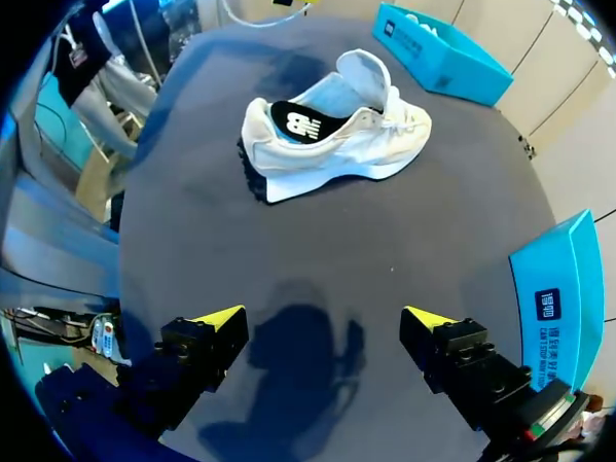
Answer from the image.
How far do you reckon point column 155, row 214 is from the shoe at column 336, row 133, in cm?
27.7 cm

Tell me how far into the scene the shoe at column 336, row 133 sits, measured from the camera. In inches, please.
7.8 in

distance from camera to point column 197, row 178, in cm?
28.6 cm

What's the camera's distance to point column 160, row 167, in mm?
293 mm

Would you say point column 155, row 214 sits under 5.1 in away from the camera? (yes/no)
no

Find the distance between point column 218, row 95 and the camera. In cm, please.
34.8 cm

